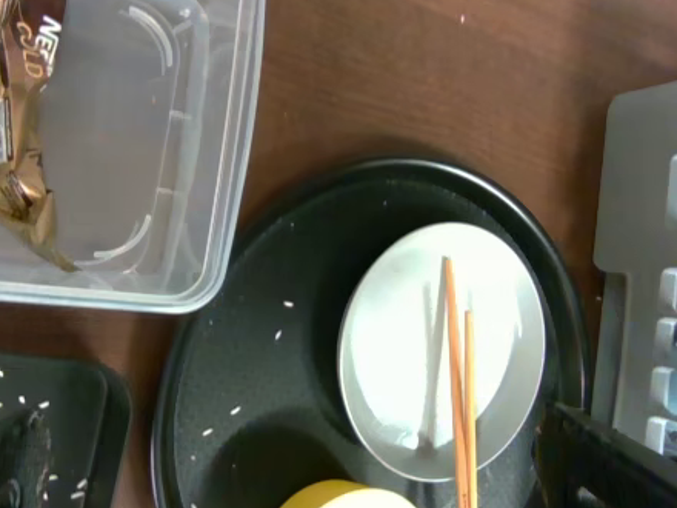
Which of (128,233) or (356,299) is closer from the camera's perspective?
(128,233)

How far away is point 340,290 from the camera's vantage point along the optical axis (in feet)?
1.14

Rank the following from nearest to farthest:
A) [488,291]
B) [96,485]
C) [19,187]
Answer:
[19,187] → [96,485] → [488,291]

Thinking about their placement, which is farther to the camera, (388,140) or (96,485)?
(388,140)

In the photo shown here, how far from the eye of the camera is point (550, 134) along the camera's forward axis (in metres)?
0.46

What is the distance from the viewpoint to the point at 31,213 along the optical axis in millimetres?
228

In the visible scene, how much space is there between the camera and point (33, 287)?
25.2 centimetres

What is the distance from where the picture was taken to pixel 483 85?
1.380 ft

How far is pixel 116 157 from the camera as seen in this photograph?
27.8 cm

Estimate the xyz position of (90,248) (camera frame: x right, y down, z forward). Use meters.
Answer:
(-0.139, -0.003, 0.269)

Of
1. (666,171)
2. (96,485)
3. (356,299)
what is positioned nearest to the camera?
(96,485)

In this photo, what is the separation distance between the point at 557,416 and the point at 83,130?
273mm

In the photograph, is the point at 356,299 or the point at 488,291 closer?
the point at 356,299

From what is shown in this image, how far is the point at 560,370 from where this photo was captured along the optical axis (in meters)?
0.45

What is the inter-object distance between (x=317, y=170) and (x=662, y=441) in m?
0.35

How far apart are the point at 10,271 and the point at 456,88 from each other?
0.34m

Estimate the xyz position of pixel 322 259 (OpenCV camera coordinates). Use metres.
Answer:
(-0.012, 0.004, 0.342)

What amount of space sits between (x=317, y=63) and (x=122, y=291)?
0.660ft

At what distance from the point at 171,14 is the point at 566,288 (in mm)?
366

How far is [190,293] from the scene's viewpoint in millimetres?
202

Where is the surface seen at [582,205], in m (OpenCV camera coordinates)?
(0.222, -0.044, 0.476)

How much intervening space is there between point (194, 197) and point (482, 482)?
1.042ft

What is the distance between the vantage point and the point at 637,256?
44.6 centimetres
